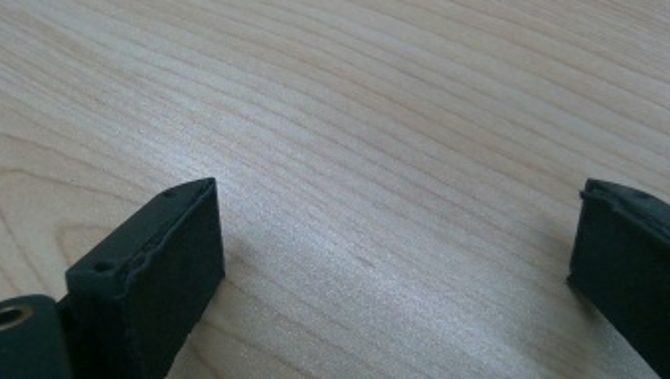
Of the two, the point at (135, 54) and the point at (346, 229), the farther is the point at (135, 54).
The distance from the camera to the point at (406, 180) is 110 mm.
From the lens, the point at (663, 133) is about 113 mm away.
